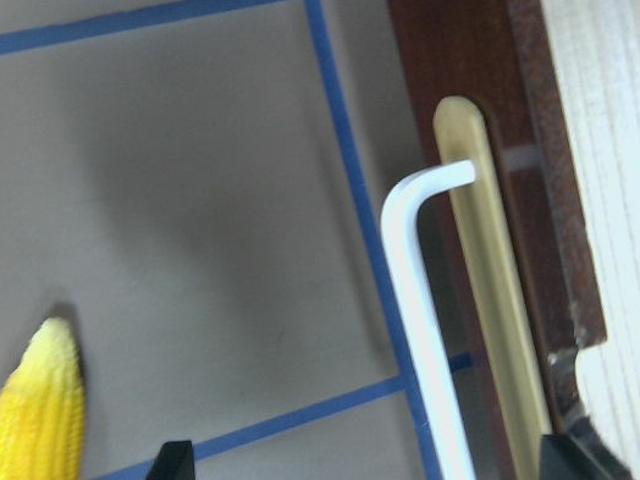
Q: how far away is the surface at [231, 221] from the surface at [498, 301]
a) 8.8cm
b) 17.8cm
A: b) 17.8cm
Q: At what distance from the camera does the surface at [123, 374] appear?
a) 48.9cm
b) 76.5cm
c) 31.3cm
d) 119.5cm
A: c) 31.3cm
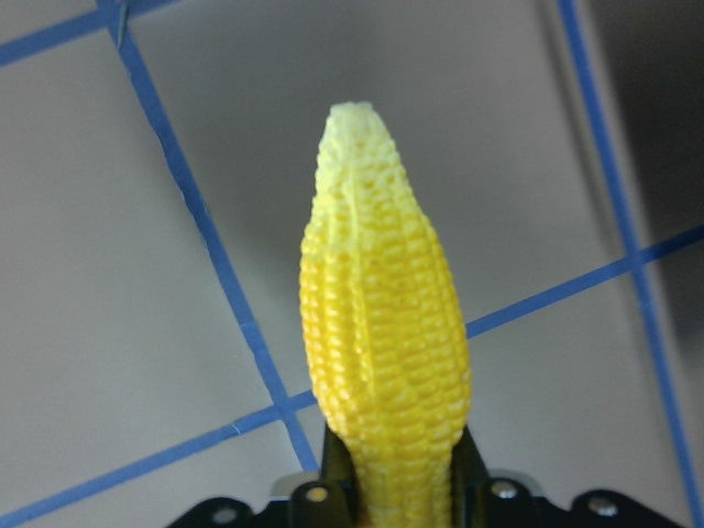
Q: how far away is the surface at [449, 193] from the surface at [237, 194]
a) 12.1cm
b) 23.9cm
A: a) 12.1cm
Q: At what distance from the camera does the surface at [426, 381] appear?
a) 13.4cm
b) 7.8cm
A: a) 13.4cm
